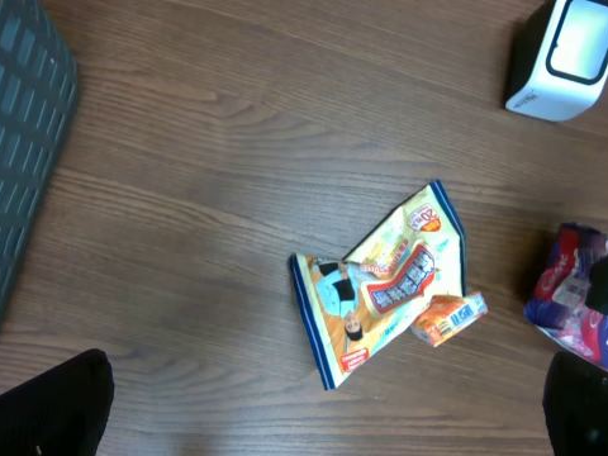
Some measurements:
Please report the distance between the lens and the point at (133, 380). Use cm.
43.1

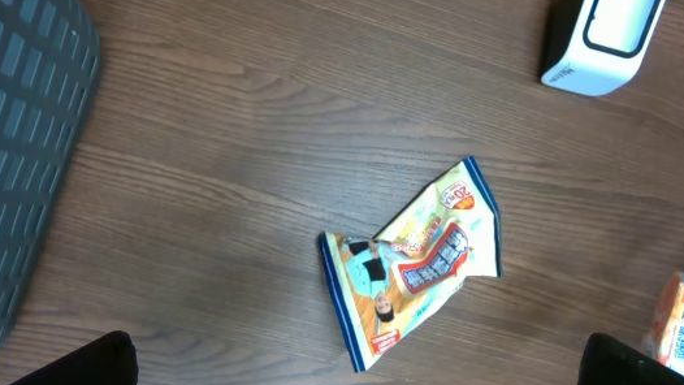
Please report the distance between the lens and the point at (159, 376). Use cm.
41.8

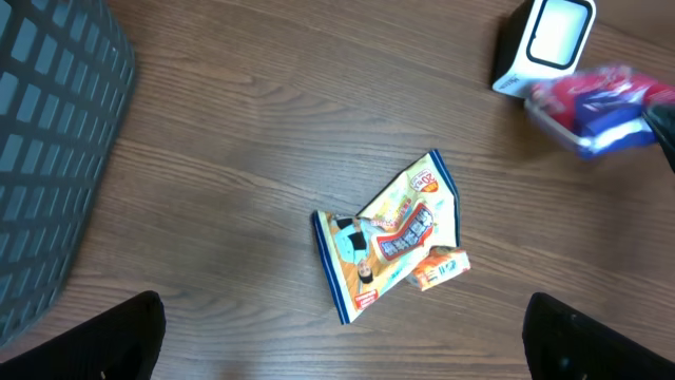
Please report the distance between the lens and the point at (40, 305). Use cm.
35.5

